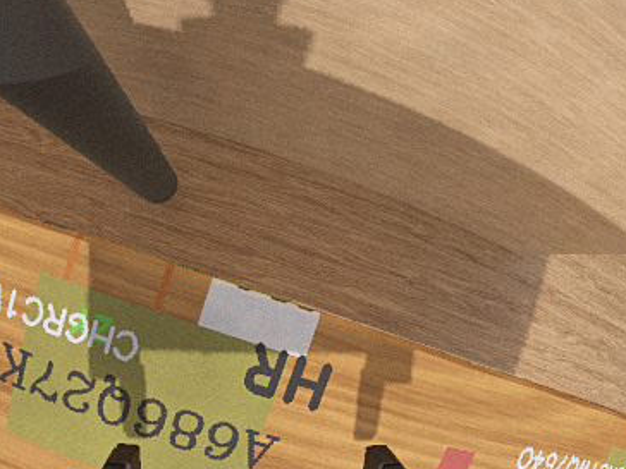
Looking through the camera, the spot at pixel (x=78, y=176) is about eight hundred sixty-three millimetres away.
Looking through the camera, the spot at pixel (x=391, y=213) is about nine hundred eighty-eight millimetres away.
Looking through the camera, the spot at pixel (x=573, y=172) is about five hundred sixteen millimetres away.
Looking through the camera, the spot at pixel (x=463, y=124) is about five hundred twenty-five millimetres away.
